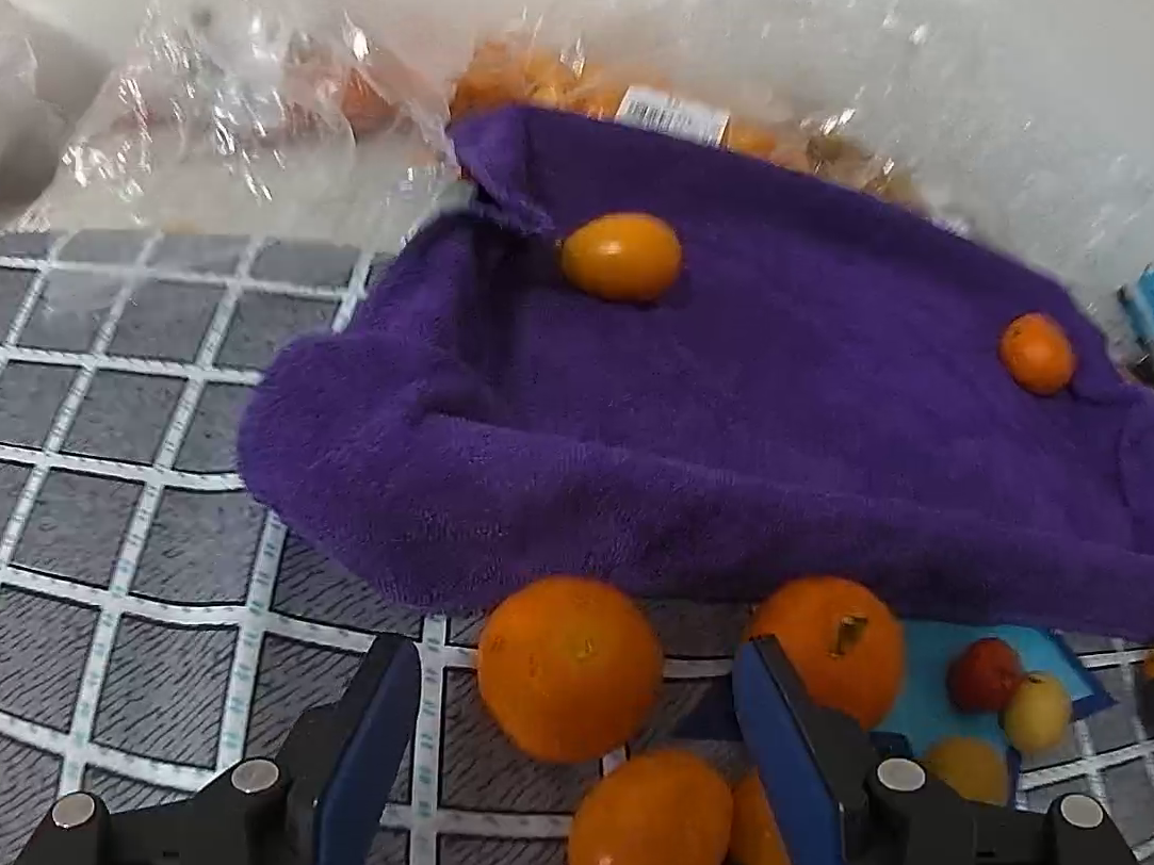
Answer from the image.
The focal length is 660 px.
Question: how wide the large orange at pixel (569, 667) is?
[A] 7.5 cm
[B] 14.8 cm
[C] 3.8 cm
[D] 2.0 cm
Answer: C

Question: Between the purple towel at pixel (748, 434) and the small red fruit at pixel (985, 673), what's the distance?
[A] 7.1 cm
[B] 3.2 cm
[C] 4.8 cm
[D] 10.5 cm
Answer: D

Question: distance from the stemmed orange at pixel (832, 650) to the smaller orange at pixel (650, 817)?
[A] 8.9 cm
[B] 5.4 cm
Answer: B

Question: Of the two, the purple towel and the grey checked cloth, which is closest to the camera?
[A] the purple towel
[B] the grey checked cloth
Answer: B

